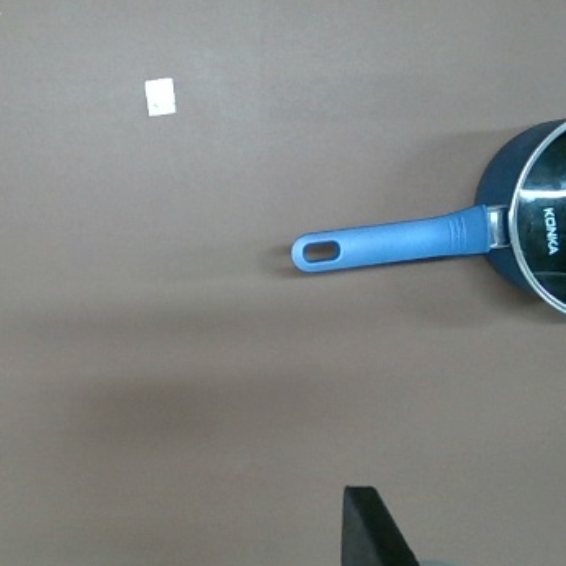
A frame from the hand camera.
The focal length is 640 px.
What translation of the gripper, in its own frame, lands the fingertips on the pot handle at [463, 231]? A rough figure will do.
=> 215 mm to the right, 55 mm up, 331 mm forward.
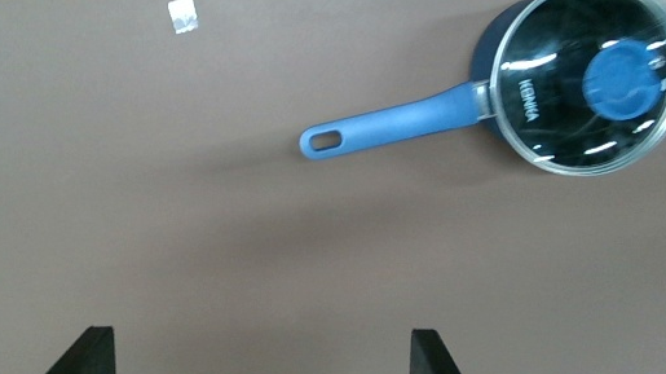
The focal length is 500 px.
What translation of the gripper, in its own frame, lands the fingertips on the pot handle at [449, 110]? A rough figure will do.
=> 142 mm to the right, 72 mm up, 277 mm forward.
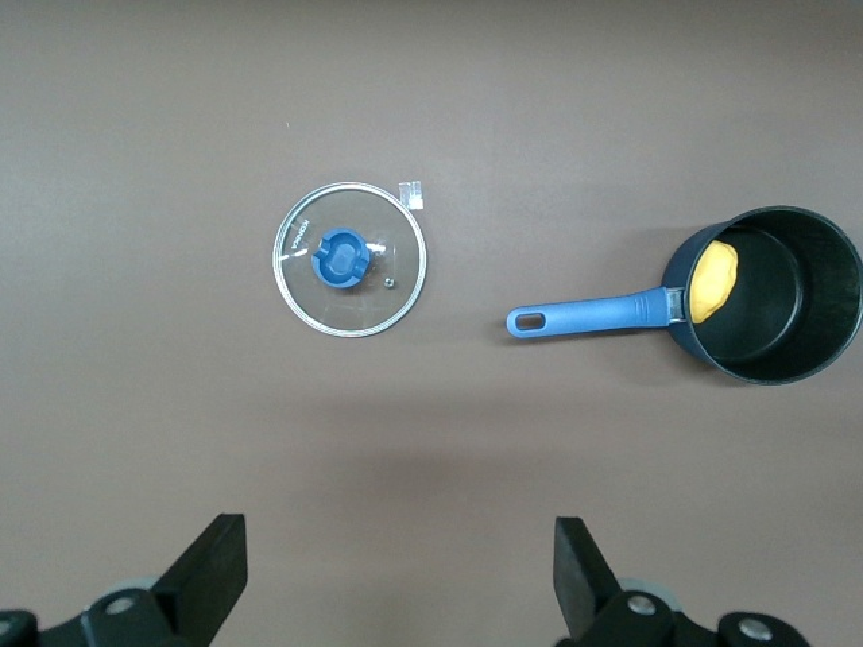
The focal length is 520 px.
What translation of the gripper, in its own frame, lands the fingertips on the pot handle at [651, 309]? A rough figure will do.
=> 216 mm to the right, 52 mm up, 339 mm forward.
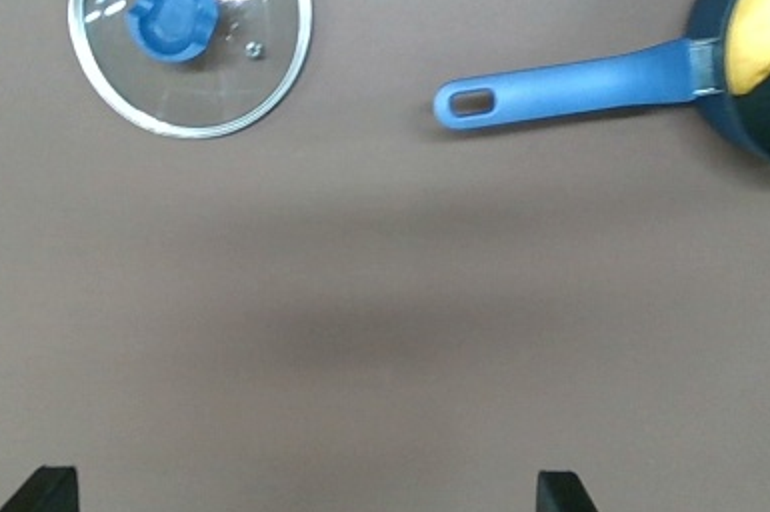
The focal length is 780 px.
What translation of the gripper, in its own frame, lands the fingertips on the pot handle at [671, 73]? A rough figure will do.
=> 196 mm to the right, 107 mm up, 310 mm forward.
